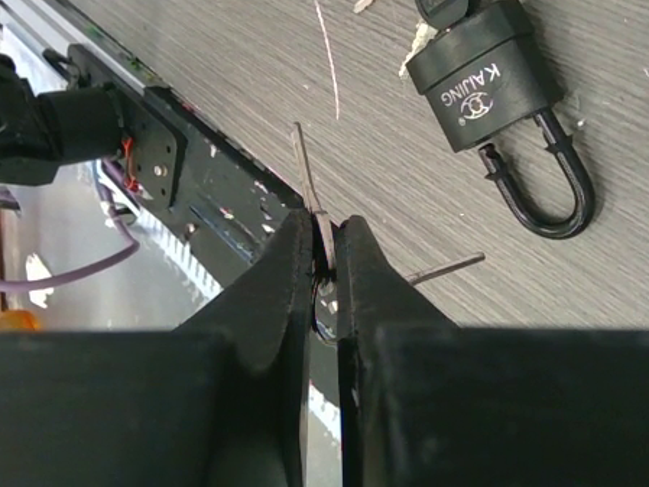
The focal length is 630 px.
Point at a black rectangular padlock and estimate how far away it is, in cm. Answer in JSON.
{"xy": [482, 77], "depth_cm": 25.8}
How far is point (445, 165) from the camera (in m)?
0.31
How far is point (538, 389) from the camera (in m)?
0.03
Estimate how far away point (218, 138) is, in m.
0.47
